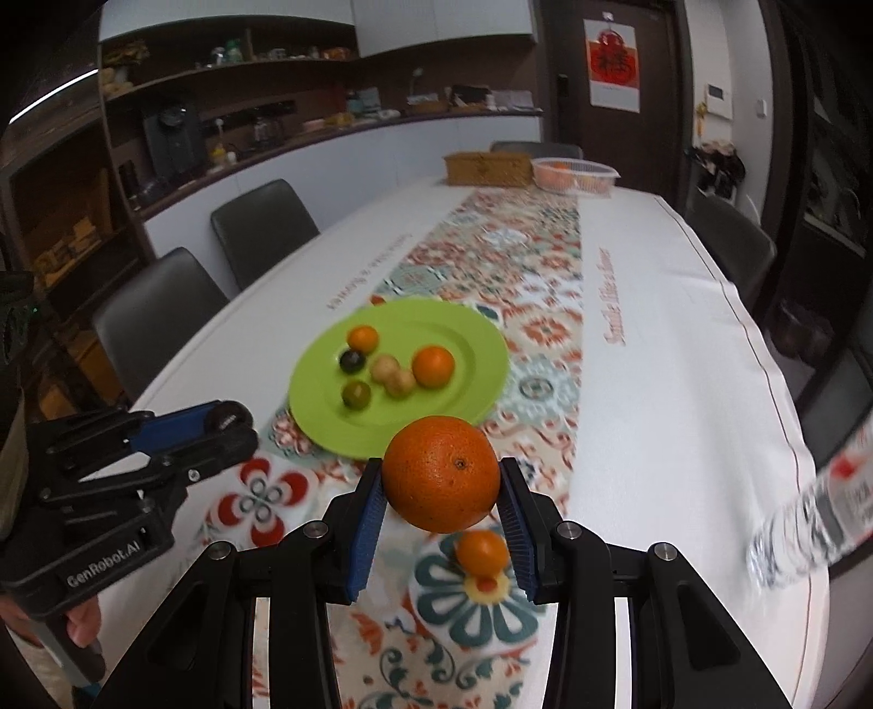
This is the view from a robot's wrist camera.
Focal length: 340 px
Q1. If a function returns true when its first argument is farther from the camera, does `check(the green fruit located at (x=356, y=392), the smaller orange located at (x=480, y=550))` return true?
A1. Yes

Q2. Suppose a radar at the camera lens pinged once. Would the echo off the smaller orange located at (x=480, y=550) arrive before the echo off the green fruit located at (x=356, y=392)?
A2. Yes

